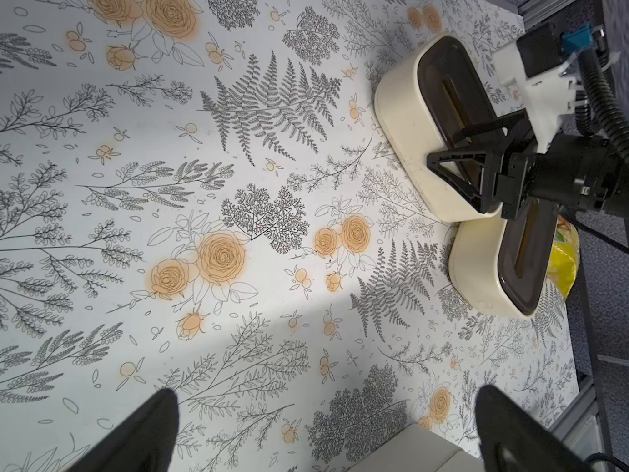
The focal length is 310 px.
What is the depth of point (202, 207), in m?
0.256
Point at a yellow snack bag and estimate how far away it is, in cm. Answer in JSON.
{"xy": [565, 246], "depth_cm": 50.5}
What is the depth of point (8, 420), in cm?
18.6
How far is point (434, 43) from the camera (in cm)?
32.6
